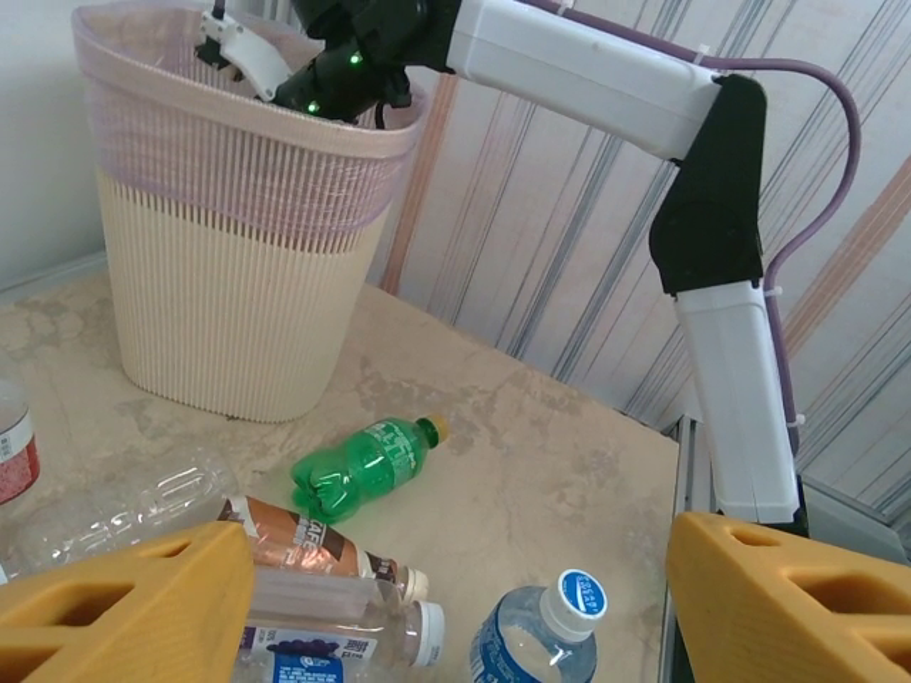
(1) Does the green bottle measure less than 10 centimeters in width?
Solution: yes
(2) So if the green bottle at (380,456) were to go to where the beige bin at (245,207) is, what's that move in the camera's left/right, up/down and forward/back? Give it in centimetres. Positive means right and down and forward.
Solution: -8.8, -19.4, -7.3
